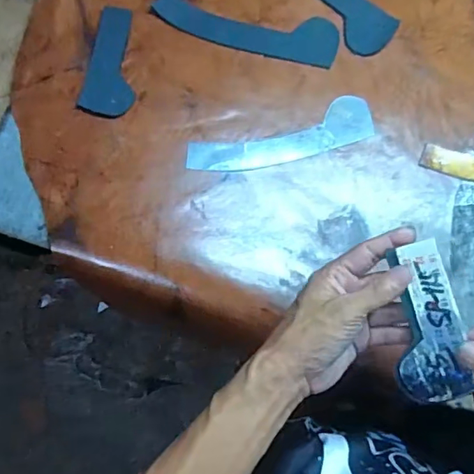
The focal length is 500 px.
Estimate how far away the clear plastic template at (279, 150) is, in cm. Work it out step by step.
Edges: (185, 167), (370, 110)
Physical size: about 20.4 cm
Apparent size = sqrt((370 - 185)^2 + (167 - 110)^2) = 194 px
Distance = focal length * physical size / apparent size = 500 * 20.4 / 194 = 52.6 cm
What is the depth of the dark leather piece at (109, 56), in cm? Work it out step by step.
Edges: (130, 10), (101, 117)
Physical size: about 11.9 cm
Apparent size = sqrt((130 - 101)^2 + (117 - 10)^2) = 111 px
Distance = focal length * physical size / apparent size = 500 * 11.9 / 111 = 53.6 cm
